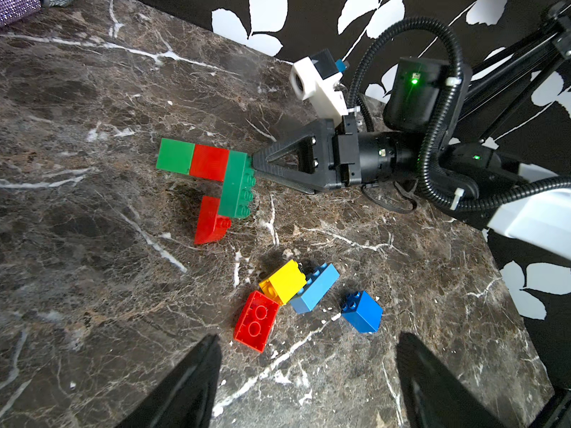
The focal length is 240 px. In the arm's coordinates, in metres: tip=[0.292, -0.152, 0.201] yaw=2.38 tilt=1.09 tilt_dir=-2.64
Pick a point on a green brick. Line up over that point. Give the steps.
Green brick: pixel (237, 185)
Going straight down, the gripper lands at: (206, 353)
Error right in the picture ~ -0.015 m (measured parallel to the ground, though from here the point appears right of the landing spot)
Error up in the picture ~ 0.132 m
Picture right, in the arm's axes = (cos(yaw), sin(yaw)) = (cos(2.38), sin(2.38)) = (-0.724, 0.690)
Picture up, in the arm's axes = (-sin(yaw), cos(yaw)) = (-0.690, -0.724)
Move = error right * picture right + error up * picture up = -0.015 * (-0.724, 0.690) + 0.132 * (-0.690, -0.724) = (-0.080, -0.106) m
New position = tip + move = (0.292, -0.152) + (-0.080, -0.106) = (0.212, -0.258) m
Length of the move = sqrt((-0.080)**2 + (-0.106)**2) = 0.133 m
Lined up before moving (within 0.02 m)? 0.133 >= 0.02, so no
